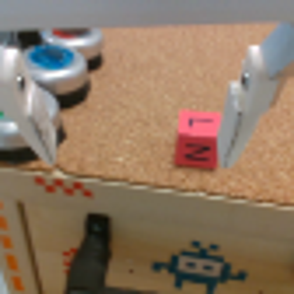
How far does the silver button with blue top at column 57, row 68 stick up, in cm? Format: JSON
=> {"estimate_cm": 4.1}
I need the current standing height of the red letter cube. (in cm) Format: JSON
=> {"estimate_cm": 3.6}
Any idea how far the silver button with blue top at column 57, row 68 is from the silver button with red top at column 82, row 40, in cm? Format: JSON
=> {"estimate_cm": 7.1}
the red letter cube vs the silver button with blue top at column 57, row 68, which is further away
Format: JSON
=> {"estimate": "silver button with blue top"}
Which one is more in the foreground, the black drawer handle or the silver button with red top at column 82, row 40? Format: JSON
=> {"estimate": "black drawer handle"}
